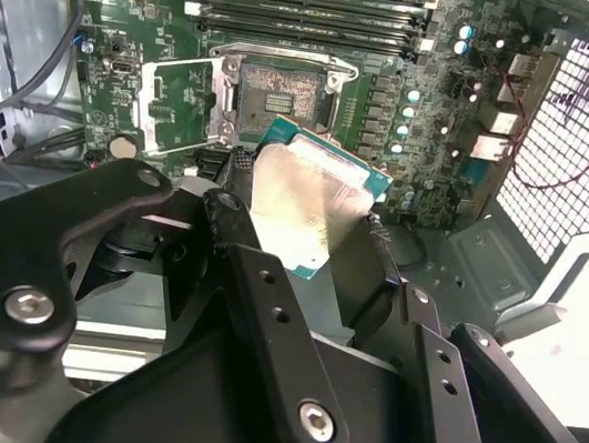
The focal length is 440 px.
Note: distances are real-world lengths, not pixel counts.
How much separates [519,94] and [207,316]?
11.47 inches

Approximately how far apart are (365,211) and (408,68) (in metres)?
0.194

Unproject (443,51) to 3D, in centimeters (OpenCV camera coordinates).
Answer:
(9.9, -11.4, 30.1)

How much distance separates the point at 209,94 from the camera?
31.4cm

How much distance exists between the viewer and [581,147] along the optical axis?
9.67 inches

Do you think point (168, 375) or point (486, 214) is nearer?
point (168, 375)

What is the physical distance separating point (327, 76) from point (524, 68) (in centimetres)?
12.6

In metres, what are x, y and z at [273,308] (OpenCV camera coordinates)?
(-0.004, 0.016, 0.079)

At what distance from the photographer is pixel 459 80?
11.95 inches

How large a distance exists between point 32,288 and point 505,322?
259mm

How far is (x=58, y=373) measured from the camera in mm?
61

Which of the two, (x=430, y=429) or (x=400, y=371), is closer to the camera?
(x=430, y=429)

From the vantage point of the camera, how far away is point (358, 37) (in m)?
0.294

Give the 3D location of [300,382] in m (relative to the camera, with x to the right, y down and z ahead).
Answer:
(0.001, 0.024, 0.066)

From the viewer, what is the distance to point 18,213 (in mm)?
72

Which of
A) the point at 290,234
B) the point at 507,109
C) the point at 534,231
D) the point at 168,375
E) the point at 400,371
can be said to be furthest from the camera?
the point at 507,109

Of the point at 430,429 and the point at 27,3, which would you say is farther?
the point at 27,3

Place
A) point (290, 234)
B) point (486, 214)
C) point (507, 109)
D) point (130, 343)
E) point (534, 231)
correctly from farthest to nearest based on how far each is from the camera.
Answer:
point (486, 214) → point (507, 109) → point (534, 231) → point (130, 343) → point (290, 234)

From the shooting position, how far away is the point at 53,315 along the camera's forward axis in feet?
0.195

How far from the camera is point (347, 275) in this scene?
14.4 cm

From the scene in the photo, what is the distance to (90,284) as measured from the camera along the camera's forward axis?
9.3 centimetres

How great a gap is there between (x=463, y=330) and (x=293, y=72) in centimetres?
23.4

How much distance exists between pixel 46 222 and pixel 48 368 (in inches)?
1.04
